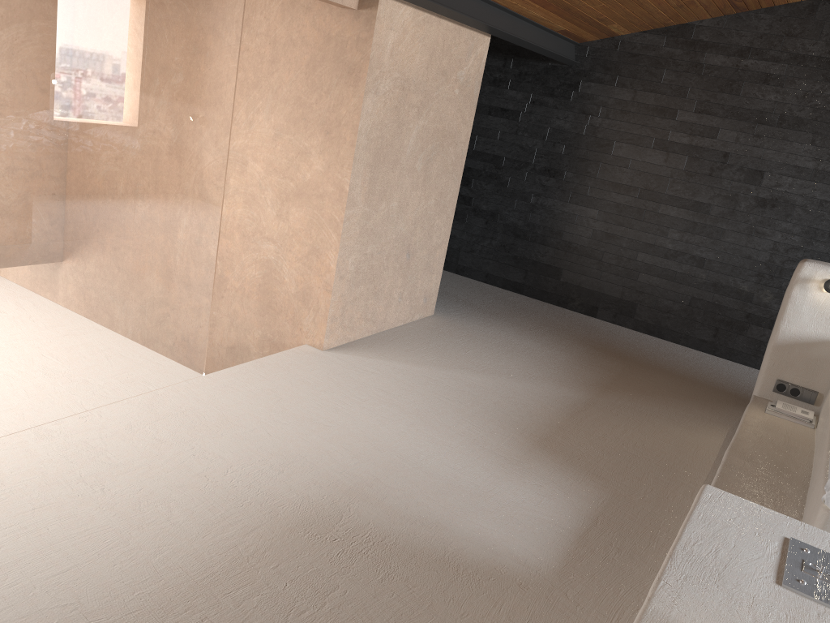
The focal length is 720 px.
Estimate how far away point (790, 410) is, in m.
4.353
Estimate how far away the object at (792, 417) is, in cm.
435.6
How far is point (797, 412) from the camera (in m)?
4.338
